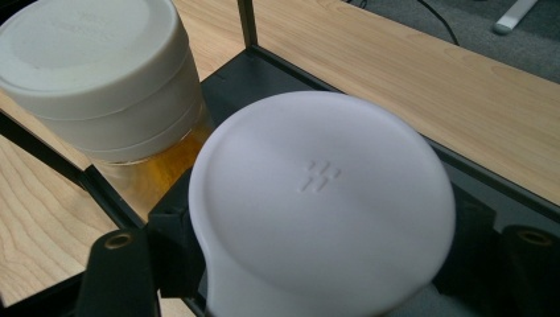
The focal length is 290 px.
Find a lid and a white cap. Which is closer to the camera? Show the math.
Lid: pixel (91, 52), depth: about 8.1 cm
White cap: pixel (321, 204), depth: about 5.7 cm
Depths: 5.7 < 8.1
Closer to the camera: white cap
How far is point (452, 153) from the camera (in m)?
0.214
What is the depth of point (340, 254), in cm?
5.2
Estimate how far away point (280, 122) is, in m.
0.068
